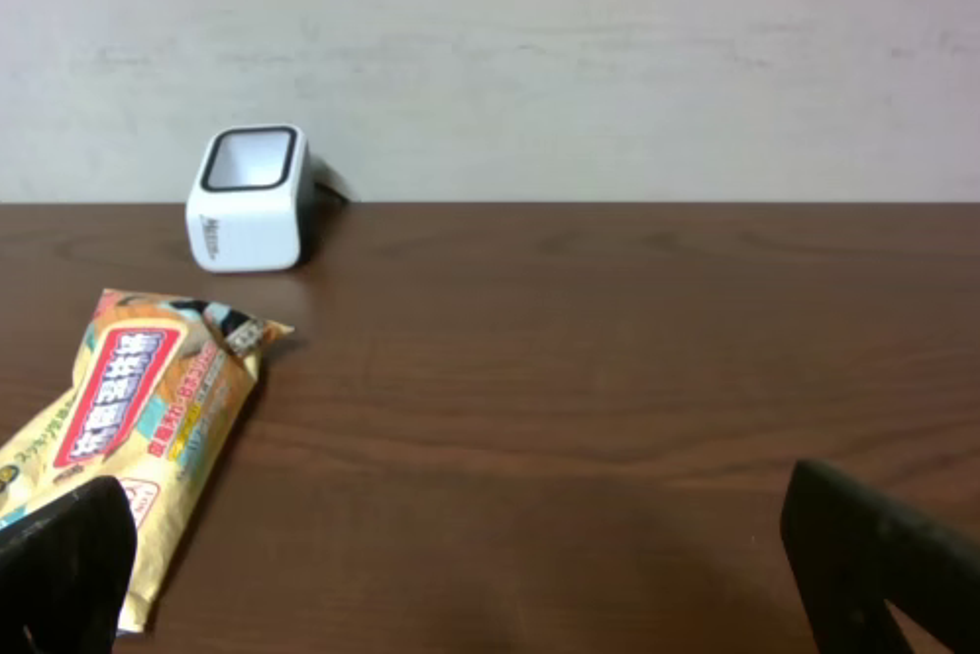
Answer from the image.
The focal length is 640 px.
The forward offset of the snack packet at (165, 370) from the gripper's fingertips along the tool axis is 210mm.
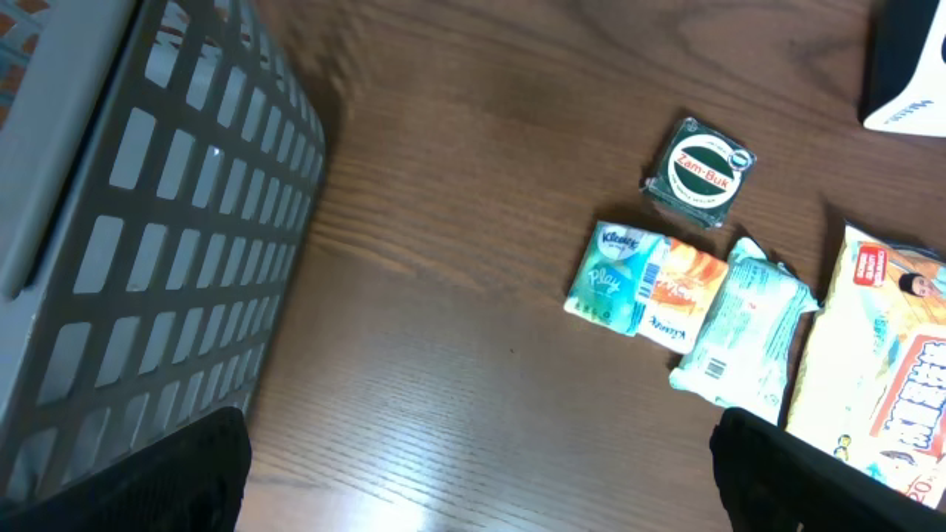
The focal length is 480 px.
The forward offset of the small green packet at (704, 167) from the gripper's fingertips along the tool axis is 286mm.
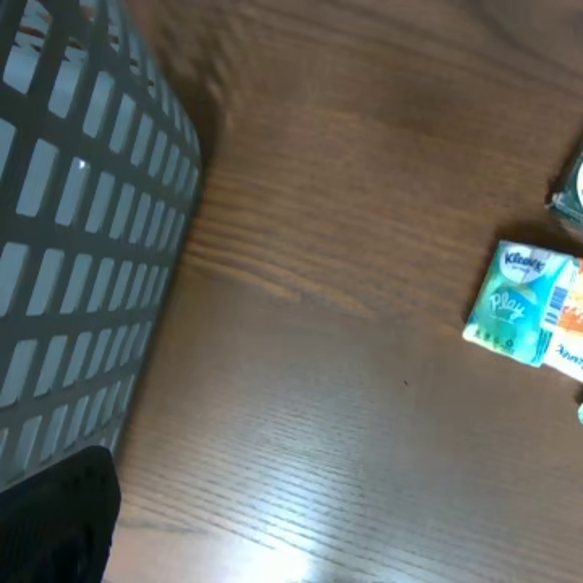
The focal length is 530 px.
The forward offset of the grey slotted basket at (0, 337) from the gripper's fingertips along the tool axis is 92mm.
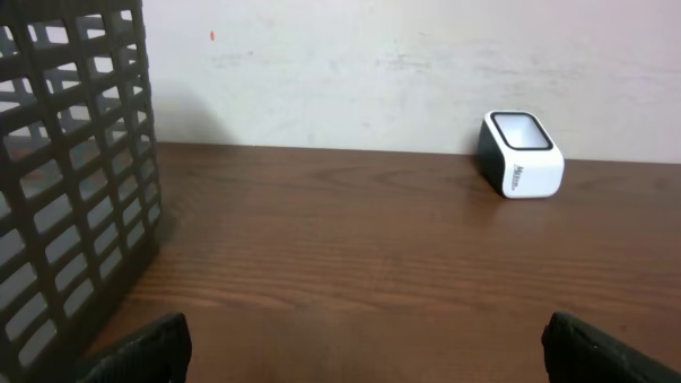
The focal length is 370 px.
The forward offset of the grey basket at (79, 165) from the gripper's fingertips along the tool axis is 154mm.
